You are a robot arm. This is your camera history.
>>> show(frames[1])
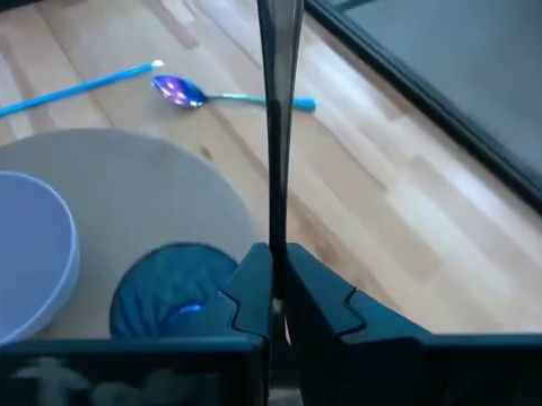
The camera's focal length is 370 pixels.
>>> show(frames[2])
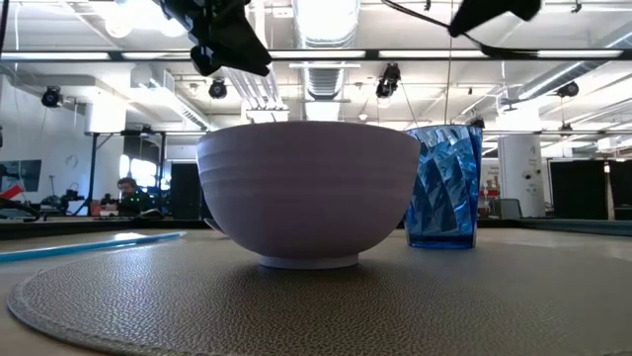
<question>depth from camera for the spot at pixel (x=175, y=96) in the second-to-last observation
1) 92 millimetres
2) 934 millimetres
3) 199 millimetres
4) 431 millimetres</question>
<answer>4)</answer>
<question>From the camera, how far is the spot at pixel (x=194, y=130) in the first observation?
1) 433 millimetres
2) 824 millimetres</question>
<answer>1)</answer>
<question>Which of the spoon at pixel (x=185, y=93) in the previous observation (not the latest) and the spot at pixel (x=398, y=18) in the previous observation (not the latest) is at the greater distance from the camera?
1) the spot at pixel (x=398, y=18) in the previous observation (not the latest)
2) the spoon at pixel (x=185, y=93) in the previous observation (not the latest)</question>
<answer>1)</answer>
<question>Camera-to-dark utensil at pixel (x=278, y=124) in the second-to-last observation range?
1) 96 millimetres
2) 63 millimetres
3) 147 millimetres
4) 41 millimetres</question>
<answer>1)</answer>
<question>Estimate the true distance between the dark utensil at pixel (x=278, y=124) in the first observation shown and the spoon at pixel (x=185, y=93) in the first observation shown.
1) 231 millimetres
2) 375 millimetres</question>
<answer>2)</answer>
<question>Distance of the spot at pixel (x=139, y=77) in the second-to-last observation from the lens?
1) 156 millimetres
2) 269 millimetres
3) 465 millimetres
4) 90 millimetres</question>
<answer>3)</answer>
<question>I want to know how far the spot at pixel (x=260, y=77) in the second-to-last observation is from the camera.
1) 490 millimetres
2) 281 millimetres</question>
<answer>1)</answer>
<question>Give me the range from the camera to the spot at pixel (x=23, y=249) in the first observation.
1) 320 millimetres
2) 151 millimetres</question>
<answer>1)</answer>
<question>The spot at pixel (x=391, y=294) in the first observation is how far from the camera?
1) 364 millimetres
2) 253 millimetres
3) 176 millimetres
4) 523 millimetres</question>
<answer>1)</answer>
